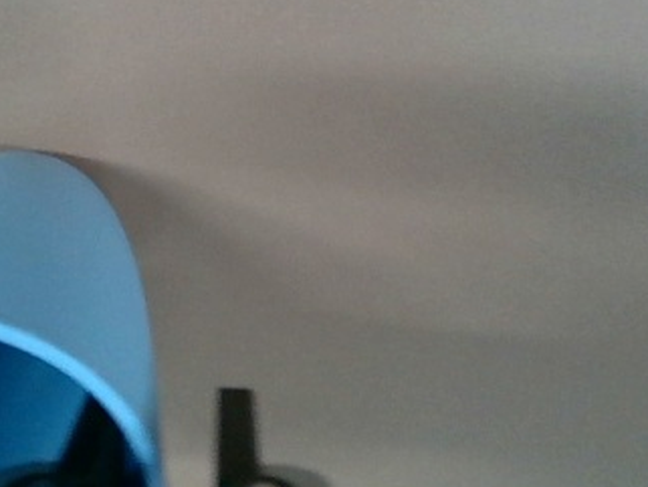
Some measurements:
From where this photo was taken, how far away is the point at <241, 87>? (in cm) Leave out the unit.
20.5
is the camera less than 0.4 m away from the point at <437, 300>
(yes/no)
yes
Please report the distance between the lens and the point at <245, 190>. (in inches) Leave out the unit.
8.6
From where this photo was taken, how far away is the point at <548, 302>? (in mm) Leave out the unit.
239
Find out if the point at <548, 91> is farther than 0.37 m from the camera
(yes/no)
no
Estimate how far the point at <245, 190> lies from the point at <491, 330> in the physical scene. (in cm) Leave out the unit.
8.4
